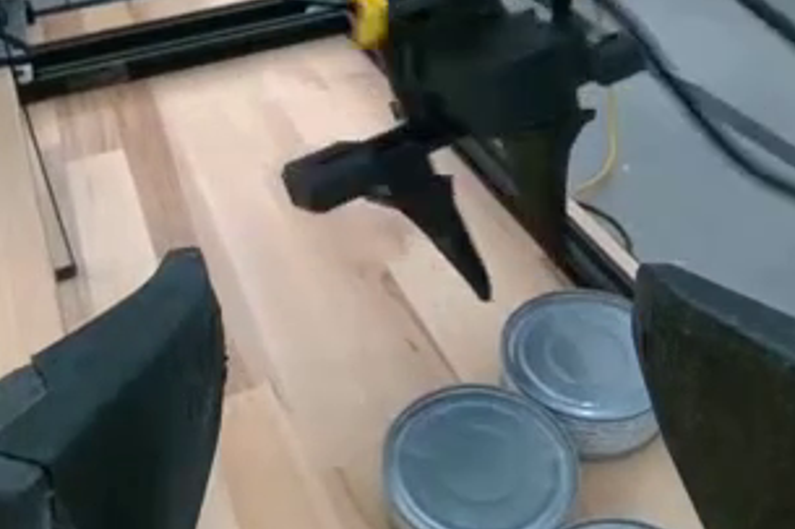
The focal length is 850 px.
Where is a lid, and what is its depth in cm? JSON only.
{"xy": [478, 457], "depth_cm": 37.5}
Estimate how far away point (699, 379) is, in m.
0.089
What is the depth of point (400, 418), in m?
0.394
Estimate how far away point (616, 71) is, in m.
0.408
